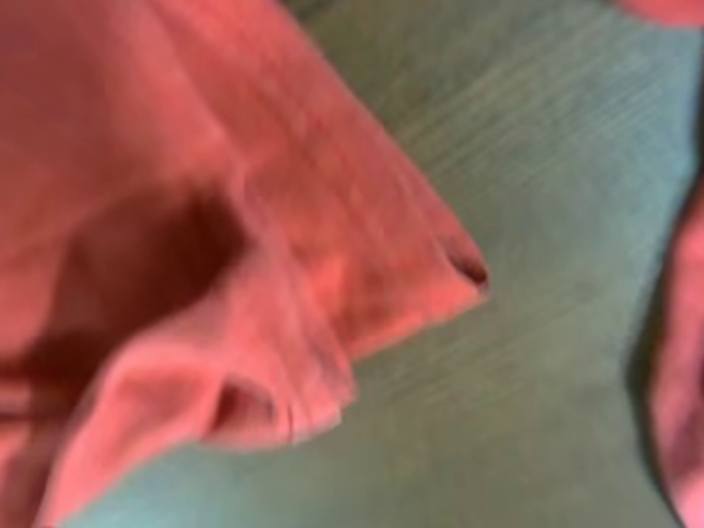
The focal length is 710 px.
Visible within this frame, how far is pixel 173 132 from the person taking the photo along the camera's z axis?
0.146 metres

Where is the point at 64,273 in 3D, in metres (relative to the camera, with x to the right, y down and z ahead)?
(-0.069, 0.002, 0.162)

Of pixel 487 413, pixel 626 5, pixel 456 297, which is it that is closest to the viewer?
pixel 626 5

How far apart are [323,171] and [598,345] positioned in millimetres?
79

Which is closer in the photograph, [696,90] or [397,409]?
[696,90]

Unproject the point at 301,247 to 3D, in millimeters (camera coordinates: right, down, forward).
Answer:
(-12, -4, 162)

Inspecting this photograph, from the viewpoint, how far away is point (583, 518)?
201 millimetres

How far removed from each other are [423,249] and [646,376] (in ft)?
0.226

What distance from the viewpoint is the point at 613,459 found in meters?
0.192

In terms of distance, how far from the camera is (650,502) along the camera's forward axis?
0.646 ft

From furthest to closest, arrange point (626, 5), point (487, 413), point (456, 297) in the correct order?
point (487, 413), point (456, 297), point (626, 5)

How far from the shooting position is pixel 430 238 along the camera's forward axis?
150 millimetres

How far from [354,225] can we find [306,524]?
103 mm

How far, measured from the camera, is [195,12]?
13.4 centimetres

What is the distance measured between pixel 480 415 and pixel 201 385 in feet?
0.240

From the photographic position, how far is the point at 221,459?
7.90 inches

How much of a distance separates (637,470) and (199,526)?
0.126 metres

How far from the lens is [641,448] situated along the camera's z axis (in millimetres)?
189

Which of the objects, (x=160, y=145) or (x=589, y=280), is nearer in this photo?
(x=160, y=145)

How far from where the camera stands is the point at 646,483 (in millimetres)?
194

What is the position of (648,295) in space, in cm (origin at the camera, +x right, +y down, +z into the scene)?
(6.5, 0.8, 17.1)

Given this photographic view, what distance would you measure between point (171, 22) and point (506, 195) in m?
0.079

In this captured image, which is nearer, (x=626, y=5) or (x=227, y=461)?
(x=626, y=5)
